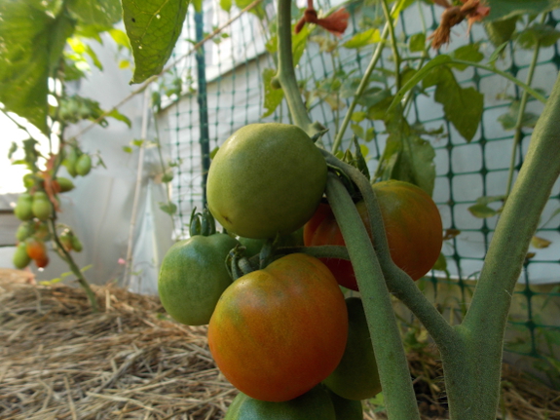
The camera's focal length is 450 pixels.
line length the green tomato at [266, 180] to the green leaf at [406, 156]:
23.2 centimetres.
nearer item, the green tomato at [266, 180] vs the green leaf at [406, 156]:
The green tomato.
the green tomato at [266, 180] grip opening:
6.1 centimetres.
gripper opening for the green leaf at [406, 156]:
5.5 centimetres.
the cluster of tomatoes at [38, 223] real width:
12.6 centimetres.
